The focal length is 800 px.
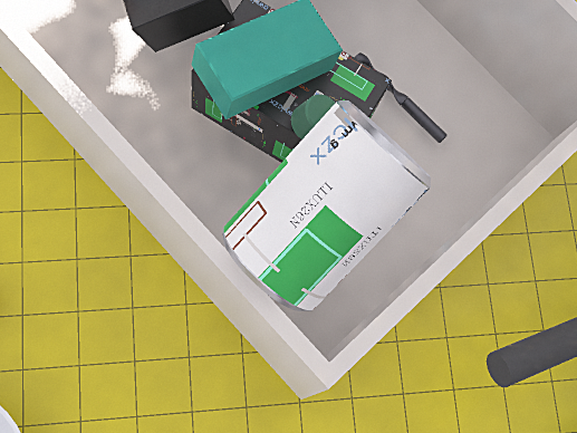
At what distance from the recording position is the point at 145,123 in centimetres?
60.6

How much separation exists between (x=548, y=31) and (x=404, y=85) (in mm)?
120

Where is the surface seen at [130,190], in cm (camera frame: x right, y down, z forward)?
(-10.3, -1.7, 52.5)

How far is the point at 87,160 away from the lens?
23.01 inches

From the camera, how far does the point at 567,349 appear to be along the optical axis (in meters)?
0.479

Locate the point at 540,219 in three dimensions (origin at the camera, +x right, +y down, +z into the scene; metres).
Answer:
(0.196, 0.002, 0.626)

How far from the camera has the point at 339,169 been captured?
440mm

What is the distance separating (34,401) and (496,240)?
356mm

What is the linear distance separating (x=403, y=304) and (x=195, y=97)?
0.744ft

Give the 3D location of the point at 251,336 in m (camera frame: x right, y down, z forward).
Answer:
(-0.025, 0.081, 0.545)

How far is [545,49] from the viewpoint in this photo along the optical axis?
0.580m

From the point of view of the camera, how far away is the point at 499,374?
18.59 inches

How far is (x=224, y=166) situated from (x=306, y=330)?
0.448 ft

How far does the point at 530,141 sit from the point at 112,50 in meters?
0.335

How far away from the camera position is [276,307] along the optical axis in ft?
1.515

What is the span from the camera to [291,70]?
0.524m

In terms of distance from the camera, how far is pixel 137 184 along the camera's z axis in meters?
0.486
